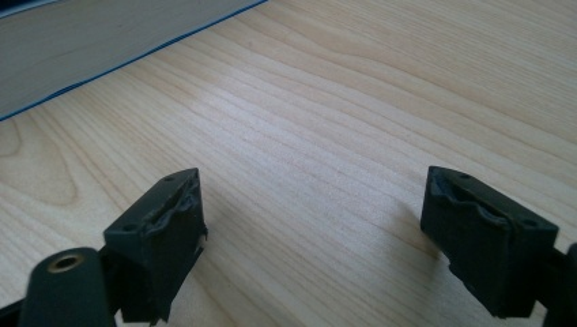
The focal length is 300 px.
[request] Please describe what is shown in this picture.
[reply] Two black gripper fingers are positioned above a light wood-grain surface, with part of a thick, pale-sided object with blue edges, resembling a book, visible in the upper left corner.
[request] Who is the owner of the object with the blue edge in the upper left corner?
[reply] The photo cannot show this.
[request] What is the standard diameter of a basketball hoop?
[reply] 18 inches, or about 46 centimetres.
[request] How much is the distance from point (188, 222) to point (434, 160) (inches)?
[reply] Just about 3.7 in.
[request] Tell me the distance between point (238, 309) and the book at pixel (87, 47). Report lengths in inches.
[reply] I get 5.0 in.
[request] Are the camera and the book at pixel (87, 47) more than 3 in apart? (yes/no)
[reply] yes
[request] Say which is more distant from the camera: point (545, 72) or point (188, 222).
[reply] Point (545, 72).
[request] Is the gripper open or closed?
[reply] It is open.
